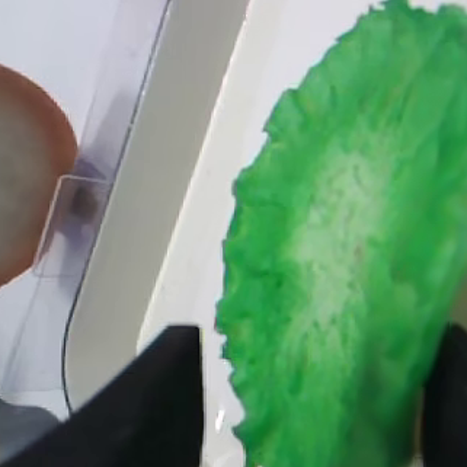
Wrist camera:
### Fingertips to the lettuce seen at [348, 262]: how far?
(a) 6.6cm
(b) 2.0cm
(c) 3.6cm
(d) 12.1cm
b

